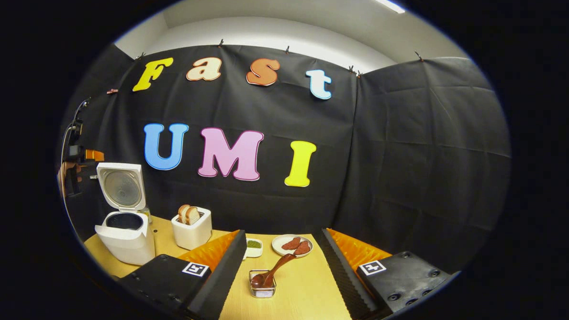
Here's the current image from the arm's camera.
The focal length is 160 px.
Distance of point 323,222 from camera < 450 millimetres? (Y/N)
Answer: N
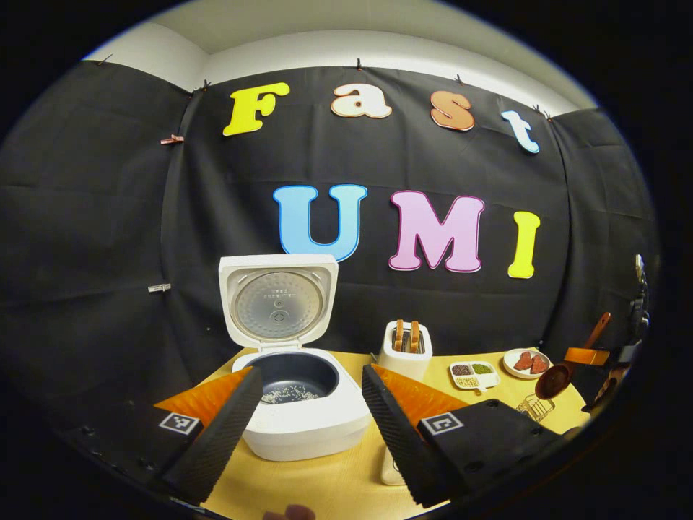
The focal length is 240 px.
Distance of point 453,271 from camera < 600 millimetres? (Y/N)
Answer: N
